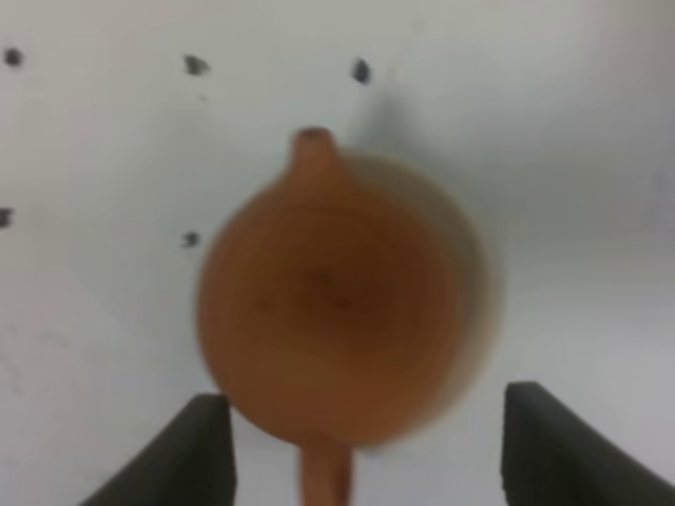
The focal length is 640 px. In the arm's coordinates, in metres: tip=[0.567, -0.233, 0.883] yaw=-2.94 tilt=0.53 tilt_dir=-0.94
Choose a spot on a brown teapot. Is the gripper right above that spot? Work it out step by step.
Brown teapot: at (331, 295)
Going straight down, the gripper lands at: (413, 362)
Error right in the picture: about -0.017 m
Error up in the picture: about 0.023 m
Picture right, in the arm's axes = (cos(yaw), sin(yaw)) = (cos(-2.94), sin(-2.94)) = (-0.980, -0.200)
Picture up, in the arm's axes = (-sin(yaw), cos(yaw)) = (0.200, -0.980)
Move = error right * picture right + error up * picture up = -0.017 * (-0.980, -0.200) + 0.023 * (0.200, -0.980) = (0.021, -0.019) m
Goal = tip + move = (0.567, -0.233) + (0.021, -0.019) = (0.588, -0.252) m
Length of the move = sqrt(0.021^2 + (-0.019)^2) = 0.028 m
Lined up (within 0.02 m)? 0.028 >= 0.02, so no
